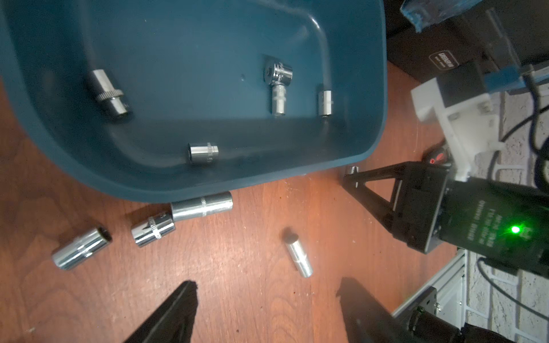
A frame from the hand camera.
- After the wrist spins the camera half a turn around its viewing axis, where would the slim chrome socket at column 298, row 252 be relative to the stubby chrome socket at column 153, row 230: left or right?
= left
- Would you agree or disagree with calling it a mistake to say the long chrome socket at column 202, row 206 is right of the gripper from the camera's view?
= agree
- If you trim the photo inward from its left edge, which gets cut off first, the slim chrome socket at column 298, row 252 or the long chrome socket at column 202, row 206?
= the long chrome socket
